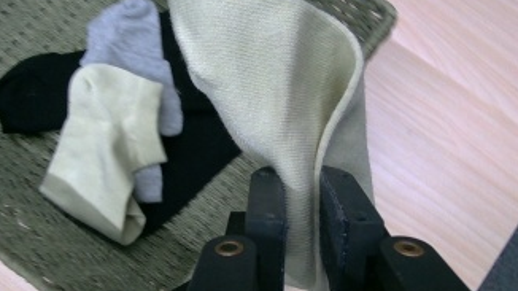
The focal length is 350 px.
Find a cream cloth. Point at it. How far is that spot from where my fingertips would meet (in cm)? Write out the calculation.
Where the fingertips would meet: at (296, 193), depth: about 11.2 cm
Cream cloth: at (110, 145), depth: about 26.9 cm
Forward = object depth - fingertip depth = 26.9 - 11.2 = 15.7 cm
Right of the fingertips: about -13.3 cm
Down from the fingertips: about -2.8 cm
Total distance = sqrt(forward^2 + right^2 + down^2) = sqrt(15.7^2 + (-13.3)^2 + (-2.8)^2) = 20.8 cm
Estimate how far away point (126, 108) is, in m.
0.275
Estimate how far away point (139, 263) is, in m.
0.303
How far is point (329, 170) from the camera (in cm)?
10.2
